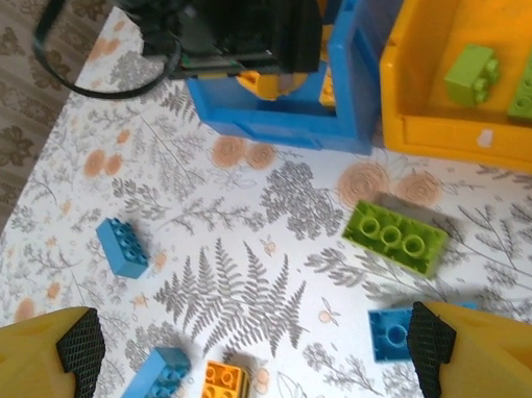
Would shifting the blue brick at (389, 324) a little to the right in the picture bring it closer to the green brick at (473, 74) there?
yes
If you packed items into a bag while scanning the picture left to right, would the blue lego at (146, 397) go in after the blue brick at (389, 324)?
no
